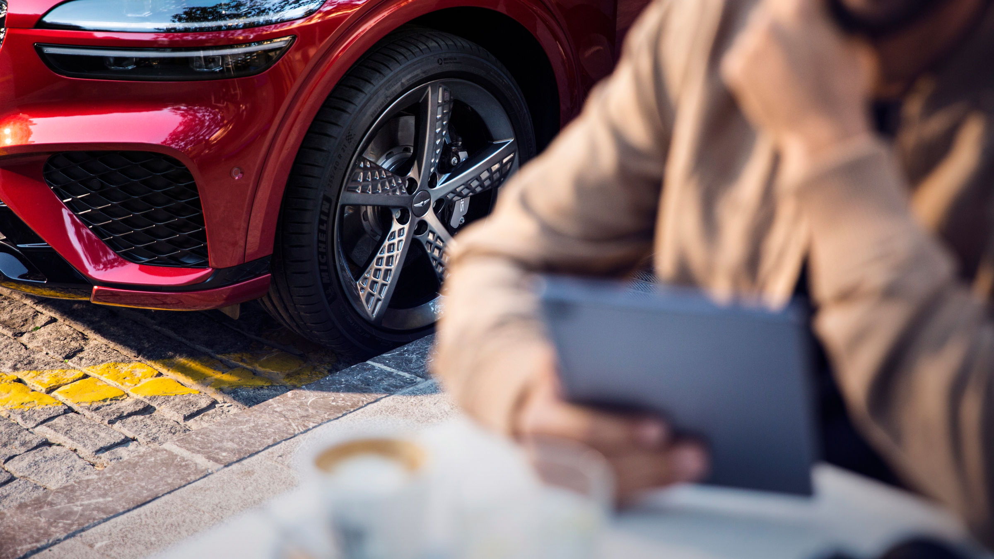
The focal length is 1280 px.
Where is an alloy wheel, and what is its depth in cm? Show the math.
Pixel: (418, 198)
Edge pixels: (365, 317), (470, 83)
Size in pixels = √((470 - 365)² + (317 - 83)²) = 256 px
Physical size ≈ 52.8 cm
Depth = focal length × physical size / size in pixels = 1280 × 52.8 / 256 = 264.0 cm
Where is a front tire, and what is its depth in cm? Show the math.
Pixel: (394, 189)
Edge pixels: (313, 338), (471, 43)
Size in pixels = √((471 - 313)² + (338 - 43)²) = 335 px
Physical size ≈ 66.9 cm
Depth = focal length × physical size / size in pixels = 1280 × 66.9 / 335 = 255.6 cm
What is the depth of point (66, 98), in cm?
224.8
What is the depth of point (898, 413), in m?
1.351
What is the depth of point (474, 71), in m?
2.575
